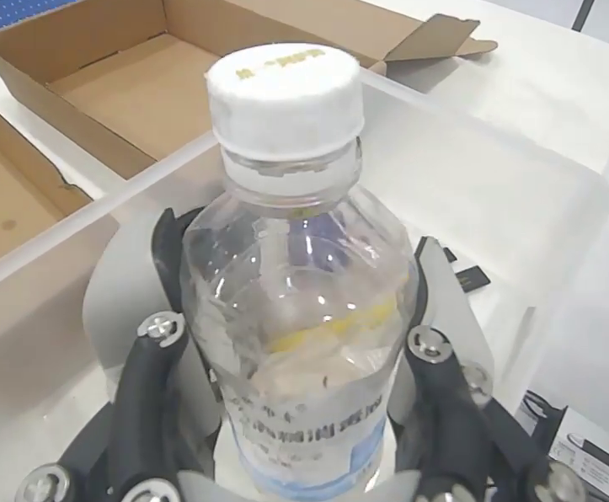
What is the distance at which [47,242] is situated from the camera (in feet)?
0.589

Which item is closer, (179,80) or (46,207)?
(46,207)

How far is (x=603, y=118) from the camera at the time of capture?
43.6cm

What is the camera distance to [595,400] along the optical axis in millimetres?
992

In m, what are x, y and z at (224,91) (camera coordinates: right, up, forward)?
(-0.016, 0.031, 0.078)

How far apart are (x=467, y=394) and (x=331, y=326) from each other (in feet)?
0.104

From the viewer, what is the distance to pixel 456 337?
0.326ft

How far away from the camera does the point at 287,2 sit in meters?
0.503

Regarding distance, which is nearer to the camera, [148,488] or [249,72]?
[148,488]

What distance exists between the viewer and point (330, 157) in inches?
3.33

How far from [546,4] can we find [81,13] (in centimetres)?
327.8

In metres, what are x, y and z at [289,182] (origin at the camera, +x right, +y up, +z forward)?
(-0.003, 0.015, 0.086)

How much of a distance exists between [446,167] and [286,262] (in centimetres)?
21.5

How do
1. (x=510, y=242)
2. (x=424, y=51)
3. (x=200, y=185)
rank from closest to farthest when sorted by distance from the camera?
1. (x=200, y=185)
2. (x=510, y=242)
3. (x=424, y=51)

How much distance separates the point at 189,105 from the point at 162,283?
354 mm

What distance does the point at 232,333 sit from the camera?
0.098 metres

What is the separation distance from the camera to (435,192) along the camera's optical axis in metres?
0.293
